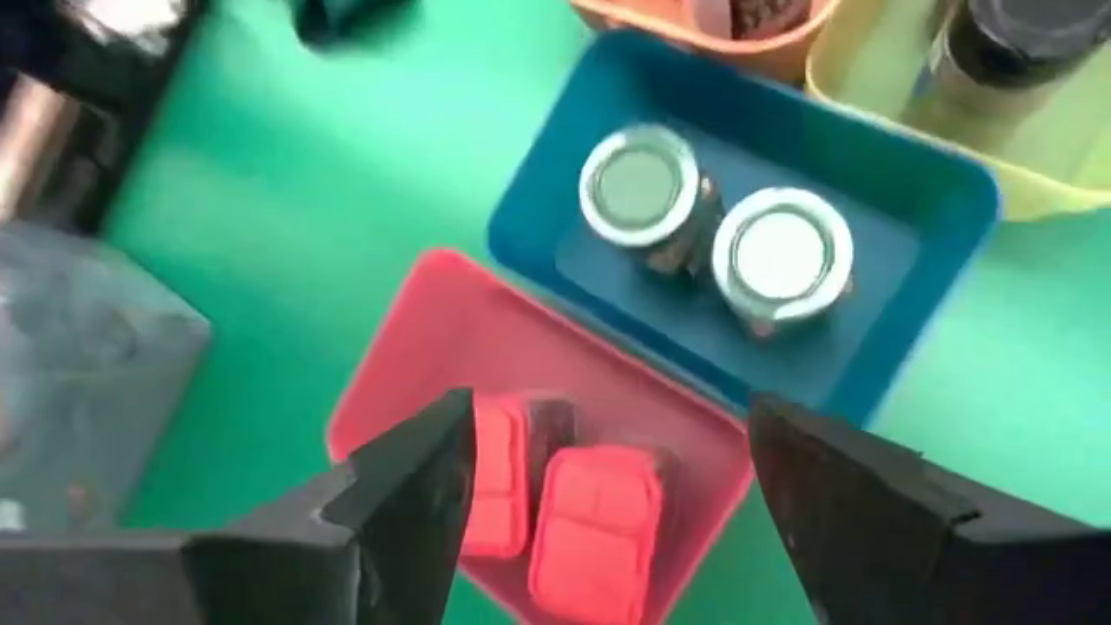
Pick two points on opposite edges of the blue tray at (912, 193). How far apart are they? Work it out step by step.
Physical span ≈ 13.7 cm
Opposite edges: (663, 360), (810, 101)
Span in the image = √((810 − 663)² + (360 − 101)²) = 298 px
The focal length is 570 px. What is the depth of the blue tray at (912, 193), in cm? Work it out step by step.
Distance = focal length × physical span / span in the image = 570 × 13.7 / 298 = 26.2 cm
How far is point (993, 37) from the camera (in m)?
0.186
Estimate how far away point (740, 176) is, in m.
0.294
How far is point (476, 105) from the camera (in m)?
0.357
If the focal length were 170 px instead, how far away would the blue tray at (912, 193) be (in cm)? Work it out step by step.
Distance = focal length × physical span / span in the image = 170 × 13.7 / 298 = 7.8 cm
